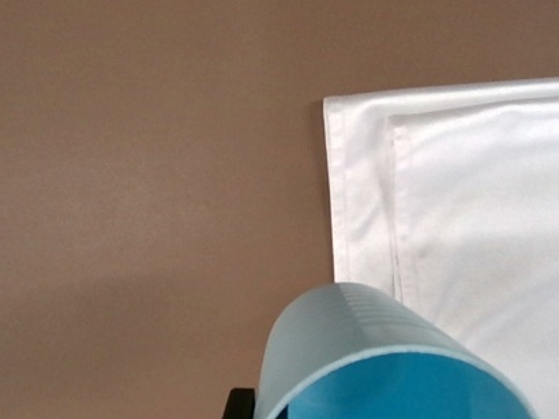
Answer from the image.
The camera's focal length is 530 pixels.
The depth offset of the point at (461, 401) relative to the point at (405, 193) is -192 millimetres.
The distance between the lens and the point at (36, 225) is 368 millimetres.
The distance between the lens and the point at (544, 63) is 362 millimetres.
